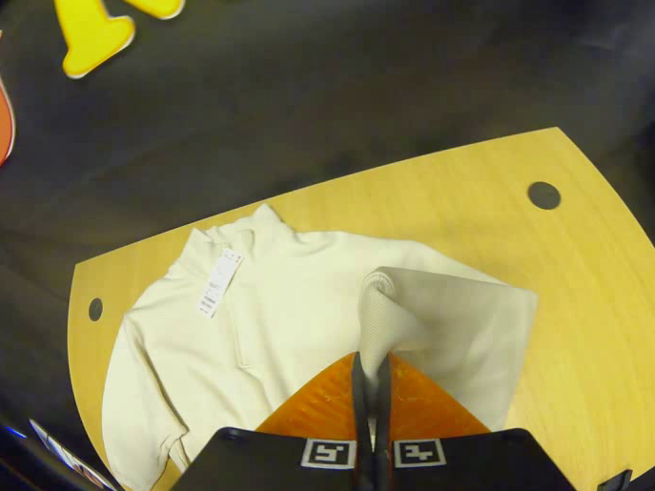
> What's the distance from my viewpoint to the point at 328,335? Answer in a sentence.
Measured from the camera, the point at 328,335 is 36.6 cm away.
> What's the distance to the wooden table near 600,305 from the camera position? Answer in a sentence.
Along the camera's viewing axis, the wooden table near 600,305 is 28.0 cm out.
> So how far is the wooden table near 600,305 from the cream long-sleeved garment near 257,324? Answer in a sentence.
The wooden table near 600,305 and the cream long-sleeved garment near 257,324 are 47.3 cm apart.
> I want to know how far the point at 548,234 is from the camera. Answer in a sentence.
The camera is separated from the point at 548,234 by 35.6 cm.
> Calculate the distance from the point at 277,388 to the point at 160,54. Answer in a sentence.
The distance of the point at 277,388 from the point at 160,54 is about 48.6 cm.
> Distance of the cream long-sleeved garment near 257,324 from the lens? Answer in a sentence.
From the lens, the cream long-sleeved garment near 257,324 is about 39.8 cm away.
